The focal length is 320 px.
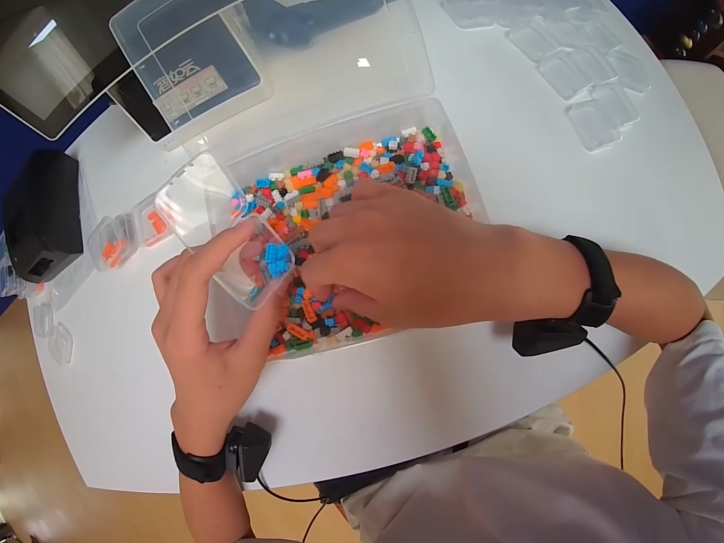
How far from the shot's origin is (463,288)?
182 mm

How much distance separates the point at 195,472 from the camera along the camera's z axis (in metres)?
0.22

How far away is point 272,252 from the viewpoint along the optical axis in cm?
23.6

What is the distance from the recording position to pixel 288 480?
0.29 metres

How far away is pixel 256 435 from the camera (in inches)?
10.47

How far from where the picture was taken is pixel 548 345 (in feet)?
0.72

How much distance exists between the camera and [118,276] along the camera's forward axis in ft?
1.10

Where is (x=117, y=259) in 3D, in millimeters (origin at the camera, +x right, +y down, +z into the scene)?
(-288, -17, 303)

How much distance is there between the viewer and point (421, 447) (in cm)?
28.9

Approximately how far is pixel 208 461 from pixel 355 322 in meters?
0.18

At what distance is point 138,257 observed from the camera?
0.33 metres

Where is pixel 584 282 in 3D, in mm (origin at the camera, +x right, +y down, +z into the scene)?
(147, 5, 176)

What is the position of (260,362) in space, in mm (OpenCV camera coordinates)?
(-74, 67, 223)

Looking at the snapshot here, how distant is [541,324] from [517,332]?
0.02 meters
